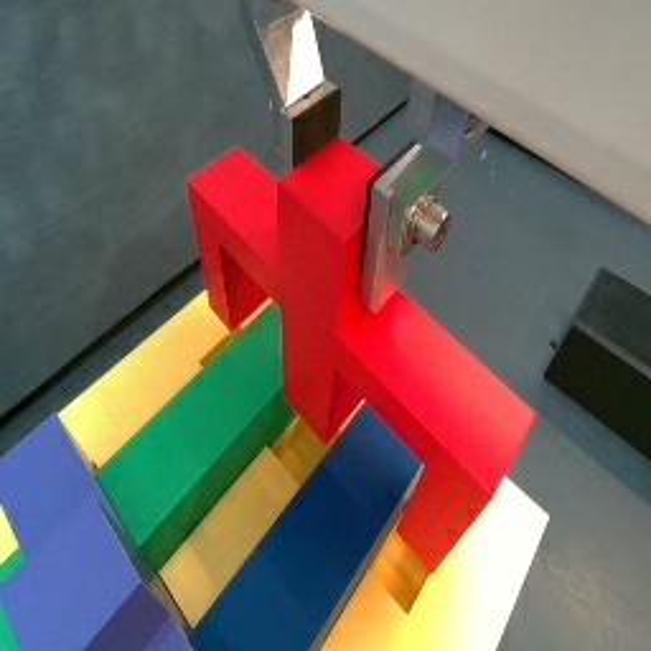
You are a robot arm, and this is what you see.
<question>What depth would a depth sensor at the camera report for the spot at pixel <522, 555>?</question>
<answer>196 mm</answer>
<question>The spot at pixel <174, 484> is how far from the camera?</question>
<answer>182 mm</answer>
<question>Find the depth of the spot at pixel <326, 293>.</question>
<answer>136 mm</answer>
